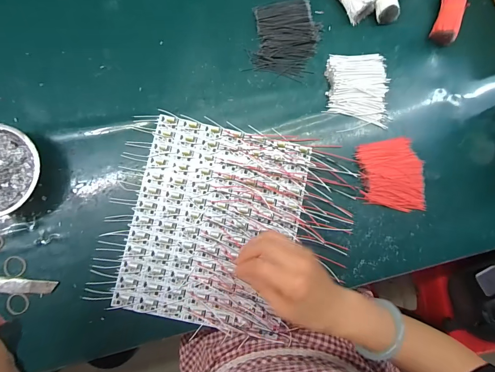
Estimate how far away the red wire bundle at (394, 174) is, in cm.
43.9
